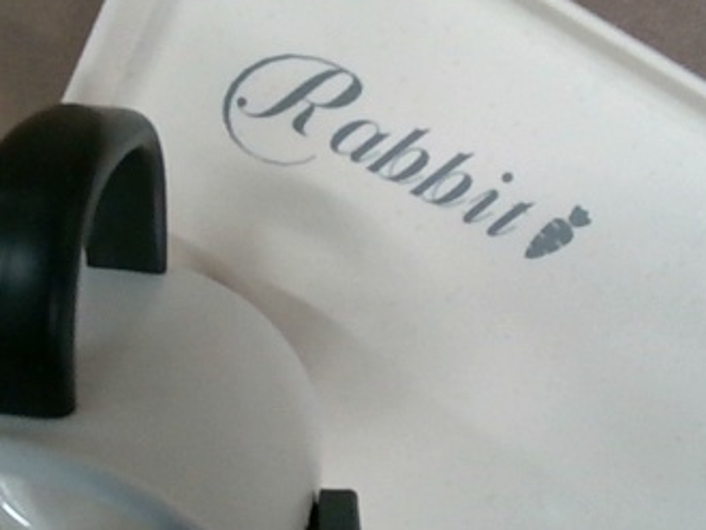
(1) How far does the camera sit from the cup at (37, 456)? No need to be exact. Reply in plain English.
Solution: It's roughly 99 mm from the lens.
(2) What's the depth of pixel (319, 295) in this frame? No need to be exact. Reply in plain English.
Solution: Maybe 198 mm.
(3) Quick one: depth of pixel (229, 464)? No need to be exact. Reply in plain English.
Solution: 118 mm, roughly.
